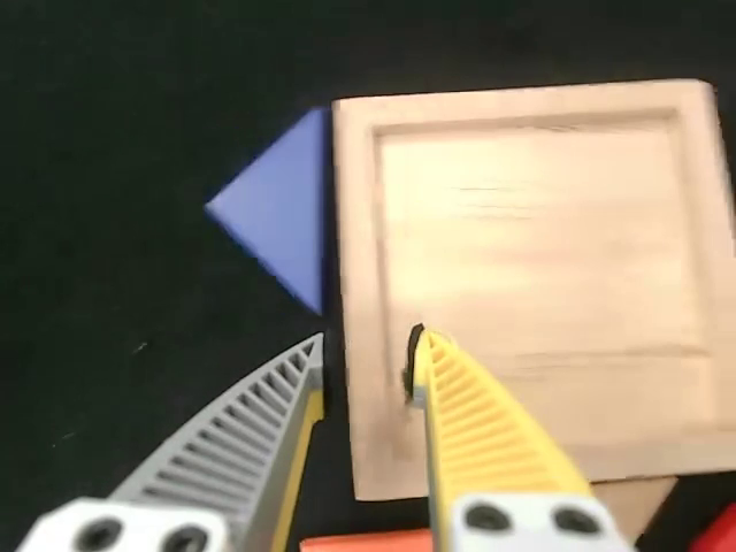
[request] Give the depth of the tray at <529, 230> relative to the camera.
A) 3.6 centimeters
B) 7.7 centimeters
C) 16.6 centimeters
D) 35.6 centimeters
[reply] C
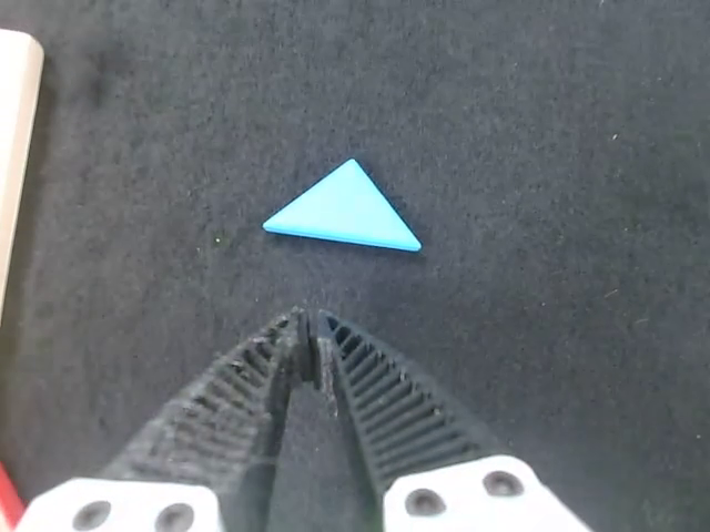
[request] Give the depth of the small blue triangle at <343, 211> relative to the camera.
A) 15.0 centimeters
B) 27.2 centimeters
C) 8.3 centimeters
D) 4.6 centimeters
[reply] A
